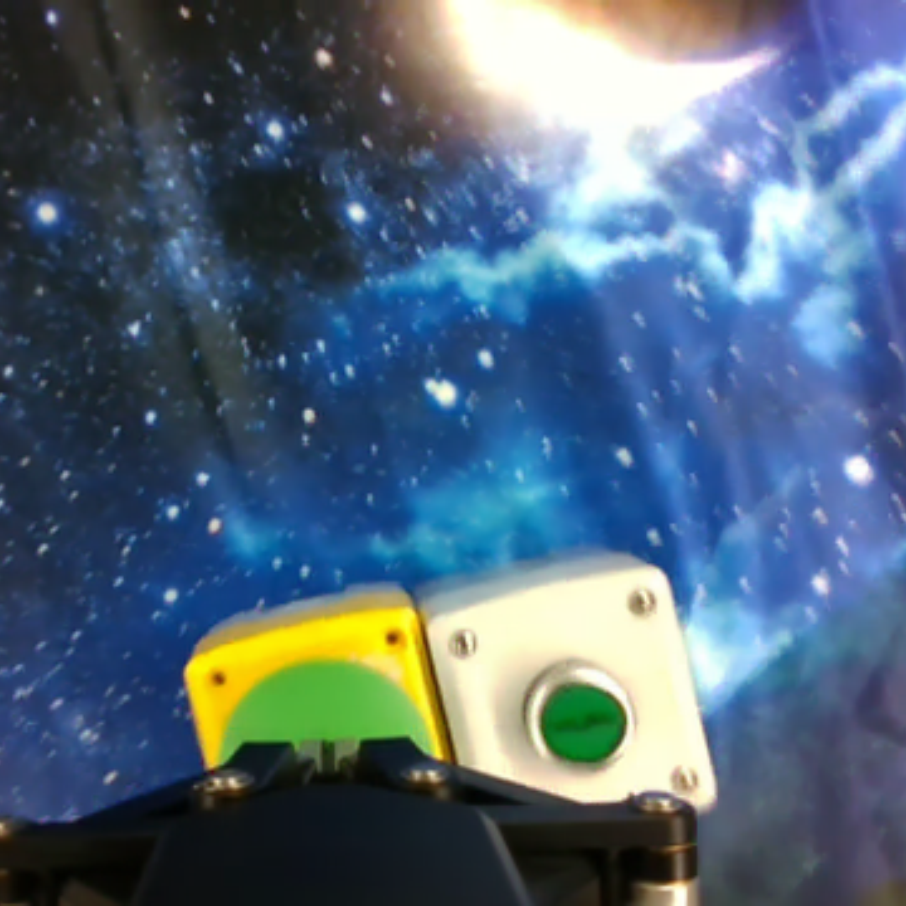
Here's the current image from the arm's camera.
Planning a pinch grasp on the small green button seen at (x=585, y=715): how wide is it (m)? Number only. 0.023
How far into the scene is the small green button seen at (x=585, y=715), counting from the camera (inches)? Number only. 12.3
